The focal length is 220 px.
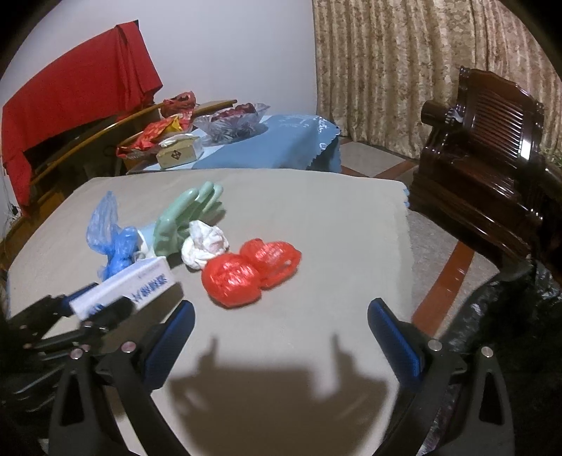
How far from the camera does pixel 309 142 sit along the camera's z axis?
2.260ft

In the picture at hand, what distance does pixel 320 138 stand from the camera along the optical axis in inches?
30.83

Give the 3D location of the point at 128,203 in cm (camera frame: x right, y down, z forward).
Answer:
(-36.6, -8.4, 41.7)

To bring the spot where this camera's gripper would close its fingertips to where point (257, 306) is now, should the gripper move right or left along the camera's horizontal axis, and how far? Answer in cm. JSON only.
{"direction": "left", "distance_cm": 2.4}

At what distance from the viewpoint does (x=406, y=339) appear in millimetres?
70

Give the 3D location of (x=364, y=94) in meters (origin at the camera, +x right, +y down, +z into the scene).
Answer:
(0.805, -1.400, 1.638)

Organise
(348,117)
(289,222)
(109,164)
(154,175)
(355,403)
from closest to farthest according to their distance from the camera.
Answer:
(355,403) < (289,222) < (154,175) < (109,164) < (348,117)

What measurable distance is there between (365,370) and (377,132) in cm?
218.1

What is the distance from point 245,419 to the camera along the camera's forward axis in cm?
12.3

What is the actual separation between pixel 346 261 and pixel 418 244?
2.892ft

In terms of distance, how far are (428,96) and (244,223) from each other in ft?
6.374

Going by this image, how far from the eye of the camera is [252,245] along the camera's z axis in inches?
8.42

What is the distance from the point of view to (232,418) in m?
0.122

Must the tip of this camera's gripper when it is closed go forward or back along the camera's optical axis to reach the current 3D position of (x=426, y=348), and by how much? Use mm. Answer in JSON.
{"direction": "back", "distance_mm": 69}

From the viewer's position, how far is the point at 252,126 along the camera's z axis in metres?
0.621

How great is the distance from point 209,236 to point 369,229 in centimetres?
19.8

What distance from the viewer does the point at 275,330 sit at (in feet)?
0.593

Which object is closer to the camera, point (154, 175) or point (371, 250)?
point (371, 250)

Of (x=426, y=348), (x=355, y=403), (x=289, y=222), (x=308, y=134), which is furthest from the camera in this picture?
(x=308, y=134)

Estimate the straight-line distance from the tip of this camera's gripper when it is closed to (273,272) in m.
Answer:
0.072

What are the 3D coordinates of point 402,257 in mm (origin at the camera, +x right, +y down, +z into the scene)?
(145, 22, 231)

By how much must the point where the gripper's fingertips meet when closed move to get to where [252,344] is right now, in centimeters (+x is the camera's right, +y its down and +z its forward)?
(-2.7, 5.7, 4.4)

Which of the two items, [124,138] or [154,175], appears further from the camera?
[124,138]

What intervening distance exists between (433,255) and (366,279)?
87.8 cm

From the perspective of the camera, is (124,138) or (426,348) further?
(124,138)

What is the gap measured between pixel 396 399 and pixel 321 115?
2625 mm

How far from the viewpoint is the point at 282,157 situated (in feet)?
1.622
